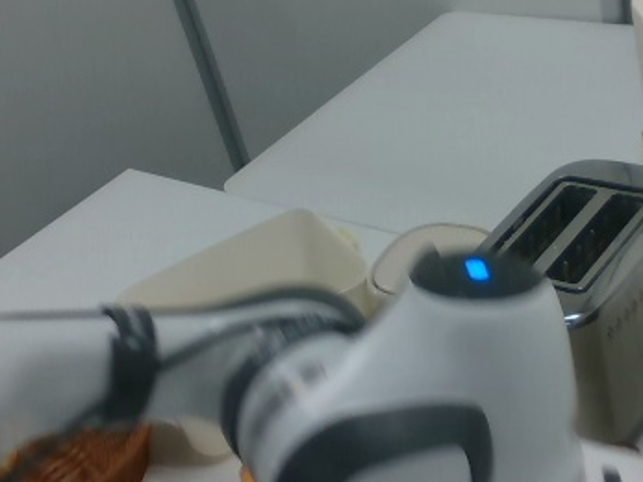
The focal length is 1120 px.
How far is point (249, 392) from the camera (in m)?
0.576
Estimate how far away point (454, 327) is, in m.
0.539
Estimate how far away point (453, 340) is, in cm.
54.1
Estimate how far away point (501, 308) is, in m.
0.540
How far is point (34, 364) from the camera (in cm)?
54.3
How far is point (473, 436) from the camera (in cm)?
54.5
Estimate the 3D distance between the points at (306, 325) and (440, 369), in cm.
9.2
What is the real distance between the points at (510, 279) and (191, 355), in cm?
18.1
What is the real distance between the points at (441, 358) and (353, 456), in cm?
6.3
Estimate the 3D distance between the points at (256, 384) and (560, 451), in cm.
16.3
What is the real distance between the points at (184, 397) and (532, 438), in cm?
19.1
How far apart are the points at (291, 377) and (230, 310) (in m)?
0.080
